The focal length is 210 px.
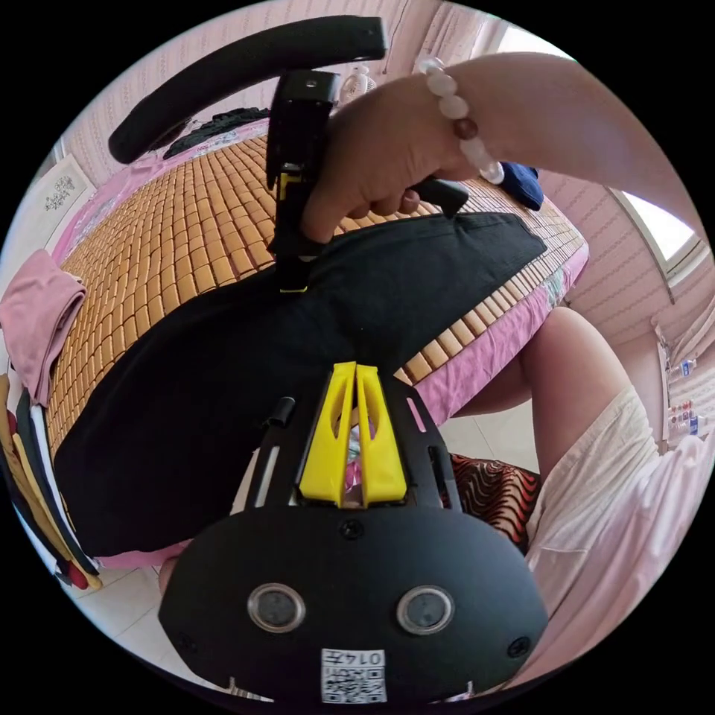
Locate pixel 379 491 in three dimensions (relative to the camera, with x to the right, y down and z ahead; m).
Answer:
(0.006, 0.041, 0.061)

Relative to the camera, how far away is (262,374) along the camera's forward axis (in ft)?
0.562

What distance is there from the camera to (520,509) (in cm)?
18.1

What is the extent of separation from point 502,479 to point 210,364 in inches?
14.12

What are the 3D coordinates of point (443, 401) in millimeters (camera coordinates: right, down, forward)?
(93, 41, 220)

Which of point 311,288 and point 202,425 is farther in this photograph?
point 311,288

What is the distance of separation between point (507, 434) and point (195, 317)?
117.5 centimetres

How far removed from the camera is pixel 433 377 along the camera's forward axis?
0.207 metres

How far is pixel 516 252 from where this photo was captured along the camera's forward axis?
0.305 metres

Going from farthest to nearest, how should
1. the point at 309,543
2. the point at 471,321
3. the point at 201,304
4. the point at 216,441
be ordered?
1. the point at 471,321
2. the point at 201,304
3. the point at 216,441
4. the point at 309,543

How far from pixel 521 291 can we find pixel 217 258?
0.454 metres

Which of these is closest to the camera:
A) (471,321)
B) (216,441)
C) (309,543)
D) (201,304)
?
(309,543)

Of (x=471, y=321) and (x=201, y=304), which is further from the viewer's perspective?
(x=471, y=321)

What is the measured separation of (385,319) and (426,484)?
0.561ft

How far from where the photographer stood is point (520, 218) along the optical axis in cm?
37.7

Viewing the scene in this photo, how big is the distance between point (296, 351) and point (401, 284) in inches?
5.46

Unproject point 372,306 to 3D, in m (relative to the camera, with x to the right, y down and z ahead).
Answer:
(0.013, -0.060, 0.210)

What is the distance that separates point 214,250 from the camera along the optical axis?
21.4 centimetres

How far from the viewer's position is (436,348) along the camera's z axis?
0.697 feet

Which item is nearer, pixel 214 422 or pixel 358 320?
pixel 214 422

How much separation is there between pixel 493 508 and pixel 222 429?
31.6 cm

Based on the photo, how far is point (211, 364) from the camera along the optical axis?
0.165 metres

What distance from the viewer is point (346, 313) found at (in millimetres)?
203
